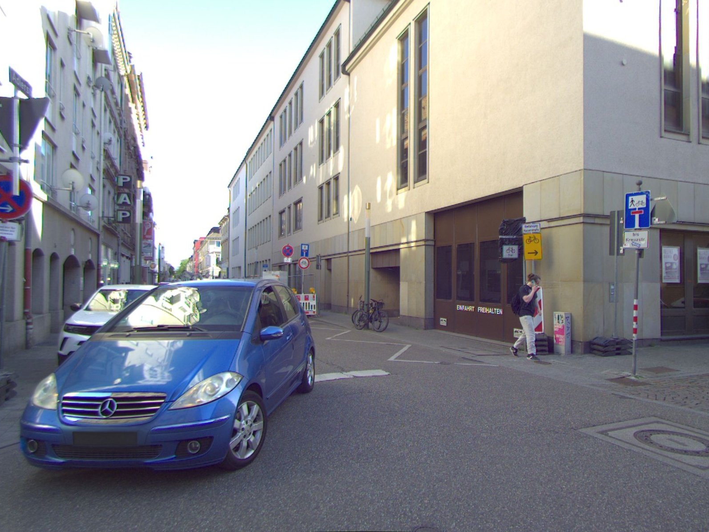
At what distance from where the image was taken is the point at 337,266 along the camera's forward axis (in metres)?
23.9

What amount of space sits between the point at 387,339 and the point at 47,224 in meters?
9.92

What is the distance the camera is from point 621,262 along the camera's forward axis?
1003 centimetres

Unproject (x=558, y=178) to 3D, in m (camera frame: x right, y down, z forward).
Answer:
(4.81, -1.97, 10.18)

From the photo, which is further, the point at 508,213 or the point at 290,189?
the point at 290,189

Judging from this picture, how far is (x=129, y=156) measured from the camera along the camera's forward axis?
33.4 metres

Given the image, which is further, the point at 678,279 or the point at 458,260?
the point at 458,260

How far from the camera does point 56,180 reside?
43.4ft

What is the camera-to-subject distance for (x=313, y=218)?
92.1 ft

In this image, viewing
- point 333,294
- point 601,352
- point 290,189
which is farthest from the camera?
point 290,189

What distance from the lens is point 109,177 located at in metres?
23.3

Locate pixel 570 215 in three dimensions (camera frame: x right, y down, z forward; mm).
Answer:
(4925, -1104, 9830)

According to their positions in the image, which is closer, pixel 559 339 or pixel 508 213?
pixel 559 339

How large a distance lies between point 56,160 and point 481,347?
43.4 feet

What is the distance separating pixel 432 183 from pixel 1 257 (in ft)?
39.5

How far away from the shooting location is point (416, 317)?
52.7 feet

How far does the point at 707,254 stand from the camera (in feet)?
36.8

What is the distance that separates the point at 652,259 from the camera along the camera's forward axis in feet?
34.0

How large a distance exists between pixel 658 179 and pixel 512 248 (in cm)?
387

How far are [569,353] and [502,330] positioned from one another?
10.5 feet

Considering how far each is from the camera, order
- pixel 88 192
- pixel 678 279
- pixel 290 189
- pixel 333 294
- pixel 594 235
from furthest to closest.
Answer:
pixel 290 189, pixel 333 294, pixel 88 192, pixel 678 279, pixel 594 235

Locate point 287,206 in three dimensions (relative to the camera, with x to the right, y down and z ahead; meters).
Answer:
(-5.29, -4.50, 34.82)

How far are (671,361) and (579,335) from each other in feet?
5.68
